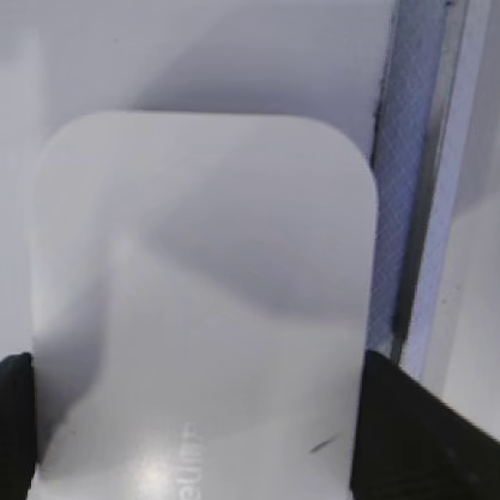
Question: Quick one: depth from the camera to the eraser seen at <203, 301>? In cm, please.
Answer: 10 centimeters.

